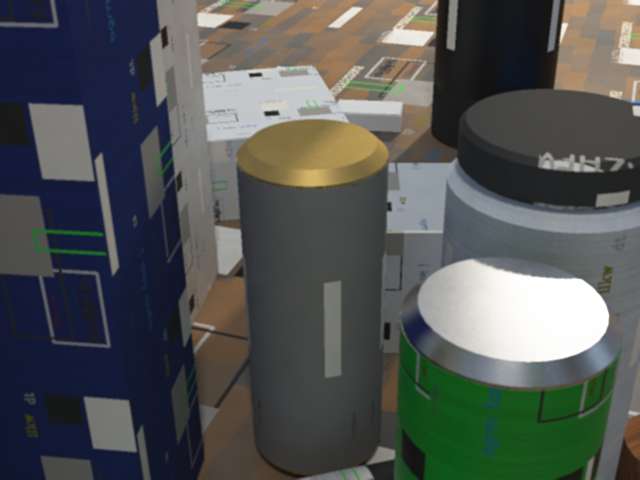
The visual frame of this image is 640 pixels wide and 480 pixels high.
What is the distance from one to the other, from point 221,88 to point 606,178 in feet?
1.26

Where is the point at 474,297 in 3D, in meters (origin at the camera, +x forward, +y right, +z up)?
(0.210, 0.038, -0.014)

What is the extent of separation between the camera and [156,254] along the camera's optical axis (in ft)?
0.90

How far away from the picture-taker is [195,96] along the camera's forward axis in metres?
0.41

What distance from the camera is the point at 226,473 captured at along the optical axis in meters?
0.34

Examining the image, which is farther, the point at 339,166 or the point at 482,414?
the point at 339,166

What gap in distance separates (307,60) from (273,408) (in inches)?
21.31

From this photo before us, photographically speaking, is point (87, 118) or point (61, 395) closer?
point (87, 118)

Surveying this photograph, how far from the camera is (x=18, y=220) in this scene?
0.23m

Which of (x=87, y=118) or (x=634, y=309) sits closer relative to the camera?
(x=87, y=118)

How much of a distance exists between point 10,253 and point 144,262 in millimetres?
42

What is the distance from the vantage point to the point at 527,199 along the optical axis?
0.812 feet

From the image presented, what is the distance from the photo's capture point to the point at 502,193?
25.2cm

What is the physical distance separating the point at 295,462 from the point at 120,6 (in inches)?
7.40

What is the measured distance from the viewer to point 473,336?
0.20 m

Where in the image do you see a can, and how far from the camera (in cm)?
(314, 290), 29.5 cm

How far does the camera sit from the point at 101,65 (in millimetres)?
220

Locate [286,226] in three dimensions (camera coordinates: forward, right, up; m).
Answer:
(0.284, -0.011, 0.004)
